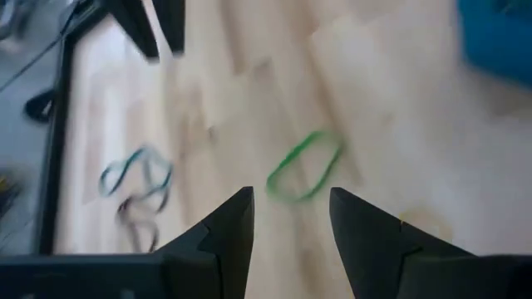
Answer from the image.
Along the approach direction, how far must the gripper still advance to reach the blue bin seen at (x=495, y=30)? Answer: 2.3 in ahead.
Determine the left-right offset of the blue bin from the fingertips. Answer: Best guess: 4.3 in right.
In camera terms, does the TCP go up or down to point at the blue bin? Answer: Shift up, then it points at the blue bin.
